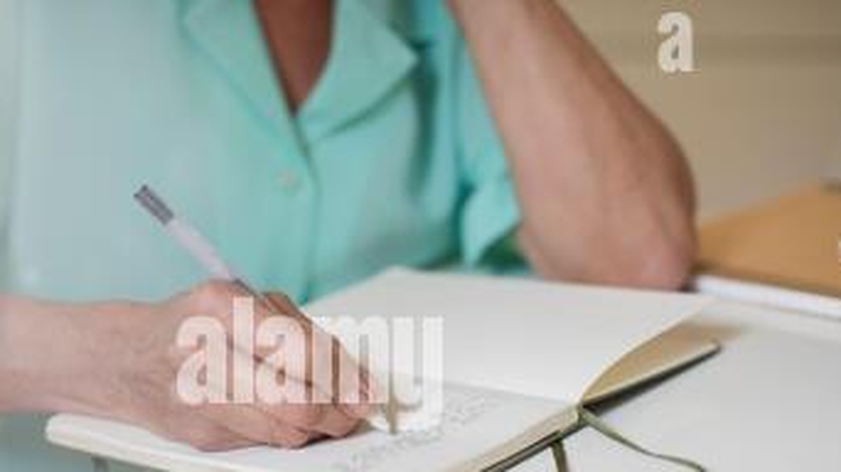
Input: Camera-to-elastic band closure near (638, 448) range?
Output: ~59.3 centimetres
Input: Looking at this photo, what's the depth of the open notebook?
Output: ~60.9 centimetres
